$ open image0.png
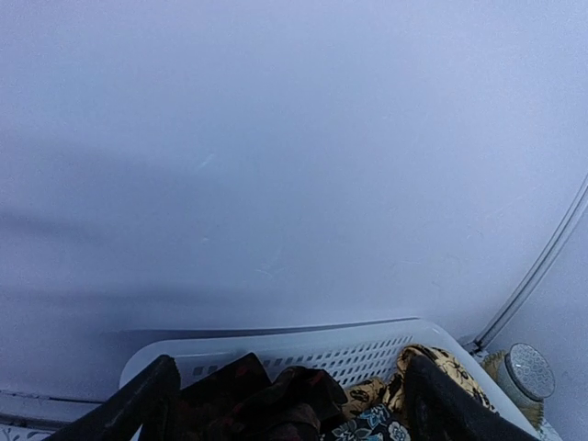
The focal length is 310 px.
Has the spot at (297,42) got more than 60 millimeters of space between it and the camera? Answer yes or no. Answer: yes
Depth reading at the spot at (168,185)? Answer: 143 millimeters or so.
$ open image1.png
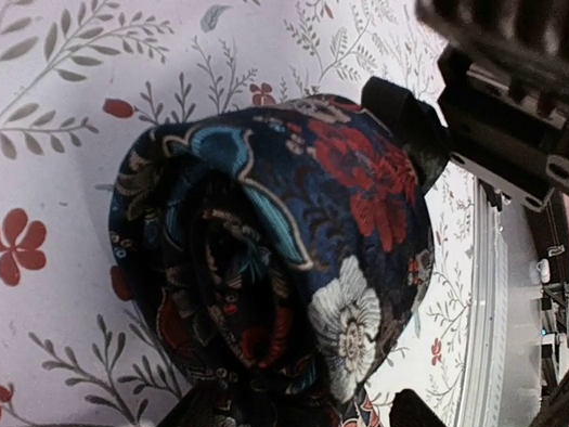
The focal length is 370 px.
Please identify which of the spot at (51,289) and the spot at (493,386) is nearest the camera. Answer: Pretty sure it's the spot at (51,289).
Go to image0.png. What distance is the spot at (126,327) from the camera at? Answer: It's roughly 176 millimeters from the lens.
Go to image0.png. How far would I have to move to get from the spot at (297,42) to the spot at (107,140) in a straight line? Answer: About 97 millimeters, straight-line.
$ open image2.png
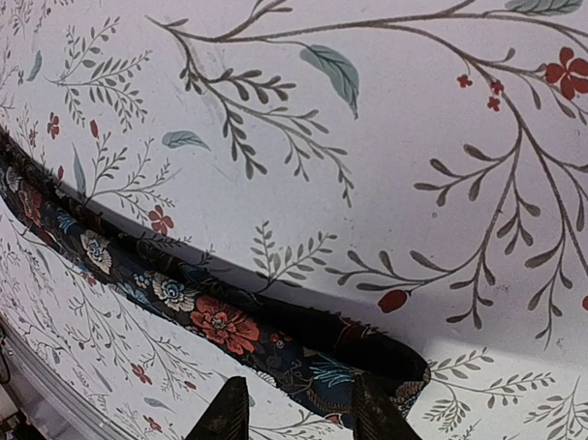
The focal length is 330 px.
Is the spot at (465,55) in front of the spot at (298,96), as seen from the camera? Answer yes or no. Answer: yes
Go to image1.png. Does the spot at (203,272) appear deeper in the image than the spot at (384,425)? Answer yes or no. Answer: no
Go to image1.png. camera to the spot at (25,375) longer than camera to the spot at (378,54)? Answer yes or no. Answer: no
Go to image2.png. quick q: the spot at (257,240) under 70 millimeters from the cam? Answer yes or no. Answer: no
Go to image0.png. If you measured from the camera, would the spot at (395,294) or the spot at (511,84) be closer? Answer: It's the spot at (511,84).
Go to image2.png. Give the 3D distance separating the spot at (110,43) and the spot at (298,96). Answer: I'd say 102 millimeters.
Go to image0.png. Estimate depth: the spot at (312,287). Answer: It's roughly 228 millimeters from the lens.
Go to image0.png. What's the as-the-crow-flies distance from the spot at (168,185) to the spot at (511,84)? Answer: Roughly 275 millimeters.
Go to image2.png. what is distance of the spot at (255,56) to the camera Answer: 102 millimeters.
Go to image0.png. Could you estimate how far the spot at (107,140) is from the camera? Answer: 119 millimeters.
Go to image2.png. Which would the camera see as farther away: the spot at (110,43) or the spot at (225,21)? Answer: The spot at (110,43) is the more distant one.
